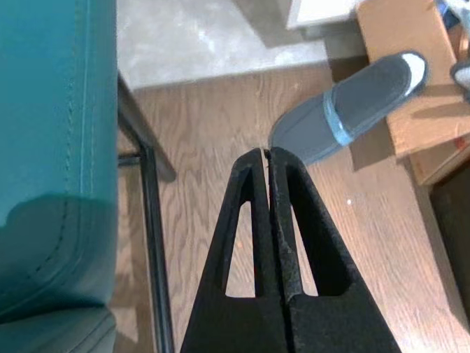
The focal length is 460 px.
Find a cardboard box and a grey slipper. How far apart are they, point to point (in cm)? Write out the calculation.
Cardboard box: pixel (438, 132), depth ≈ 65.3 cm
Grey slipper: pixel (335, 117), depth ≈ 73.0 cm
Difference across the image ≈ 13.6 cm
Depth difference = 73.0 - 65.3 = 7.7 cm
Distance = sqrt(difference across the image^2 + depth difference^2) = sqrt(13.6^2 + 7.7^2) = 15.6 cm
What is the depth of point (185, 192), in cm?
80.4
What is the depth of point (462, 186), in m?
0.709
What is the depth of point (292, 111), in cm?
80.4
